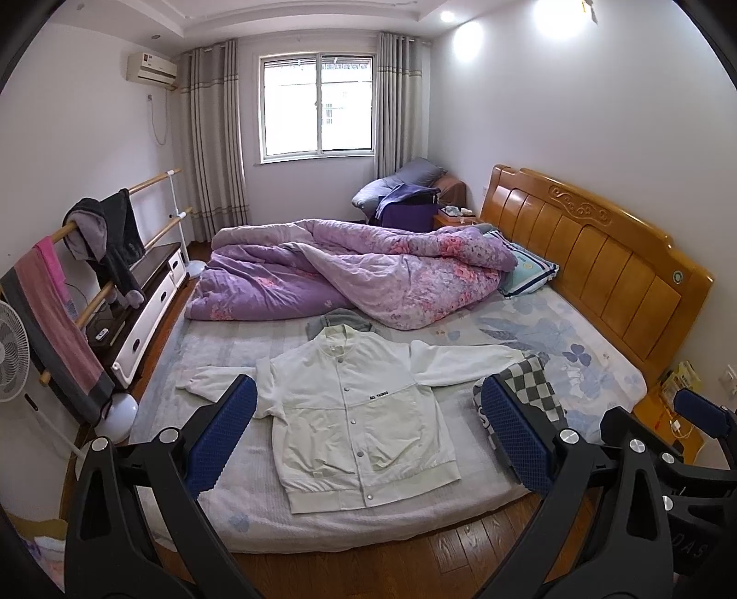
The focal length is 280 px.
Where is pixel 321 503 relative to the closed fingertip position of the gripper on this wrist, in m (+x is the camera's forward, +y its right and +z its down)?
(0.434, -0.126, 0.487)

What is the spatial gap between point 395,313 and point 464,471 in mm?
690

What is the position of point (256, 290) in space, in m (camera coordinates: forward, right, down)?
(1.220, -0.523, -0.024)

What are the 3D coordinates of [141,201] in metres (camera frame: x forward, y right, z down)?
(1.911, -2.186, -0.905)

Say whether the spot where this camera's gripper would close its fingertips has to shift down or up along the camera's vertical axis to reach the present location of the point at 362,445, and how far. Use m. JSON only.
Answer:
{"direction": "down", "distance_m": 0.375}

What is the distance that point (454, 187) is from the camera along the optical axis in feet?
8.319

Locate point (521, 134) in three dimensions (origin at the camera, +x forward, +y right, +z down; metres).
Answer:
(1.603, 1.094, -1.181)

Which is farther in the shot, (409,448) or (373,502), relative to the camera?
(409,448)

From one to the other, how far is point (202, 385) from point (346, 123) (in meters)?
3.253

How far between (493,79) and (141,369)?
3.533 m

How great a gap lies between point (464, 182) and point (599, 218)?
66.75 inches

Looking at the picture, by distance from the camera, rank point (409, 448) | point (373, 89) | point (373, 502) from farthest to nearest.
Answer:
point (373, 89)
point (409, 448)
point (373, 502)

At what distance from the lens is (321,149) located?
10.130 ft

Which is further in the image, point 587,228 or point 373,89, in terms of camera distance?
point 373,89

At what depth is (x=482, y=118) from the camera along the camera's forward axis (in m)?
2.011

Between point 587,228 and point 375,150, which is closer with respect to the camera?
point 587,228

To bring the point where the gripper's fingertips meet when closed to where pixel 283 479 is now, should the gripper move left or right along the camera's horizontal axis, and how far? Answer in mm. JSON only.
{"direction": "left", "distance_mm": 231}

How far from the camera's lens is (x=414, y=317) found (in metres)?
1.158

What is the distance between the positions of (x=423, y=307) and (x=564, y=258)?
91.6 centimetres

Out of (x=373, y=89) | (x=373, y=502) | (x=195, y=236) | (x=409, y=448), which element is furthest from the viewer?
(x=195, y=236)

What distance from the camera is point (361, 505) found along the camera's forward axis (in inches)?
22.43

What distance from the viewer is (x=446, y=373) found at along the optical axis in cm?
93.8

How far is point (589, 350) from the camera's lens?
3.238 feet

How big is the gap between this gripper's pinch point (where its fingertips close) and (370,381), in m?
0.824

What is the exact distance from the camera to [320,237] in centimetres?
167.3

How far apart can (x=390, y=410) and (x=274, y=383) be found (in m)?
0.390

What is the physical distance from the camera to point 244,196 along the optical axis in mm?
3000
